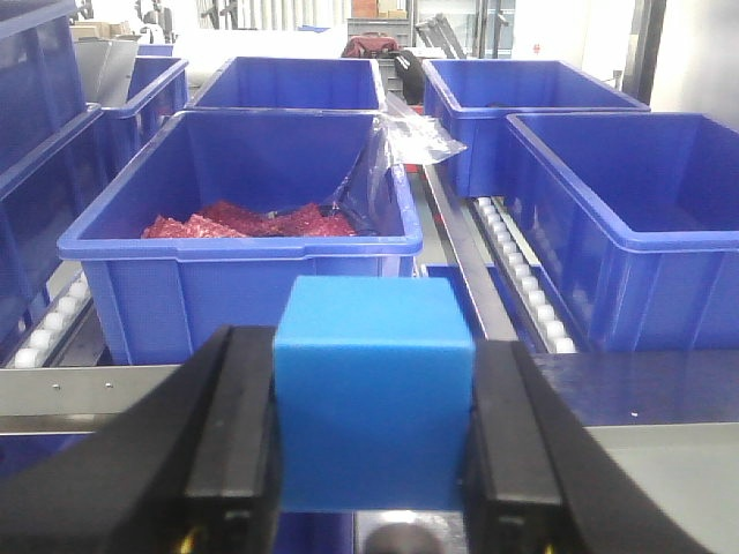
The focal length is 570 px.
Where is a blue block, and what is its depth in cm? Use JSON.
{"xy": [375, 352], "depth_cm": 9.3}
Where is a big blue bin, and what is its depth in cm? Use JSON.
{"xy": [621, 201], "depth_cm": 102.8}
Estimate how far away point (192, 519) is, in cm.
7.9
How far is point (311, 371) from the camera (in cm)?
9.5
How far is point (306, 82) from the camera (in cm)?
133.7
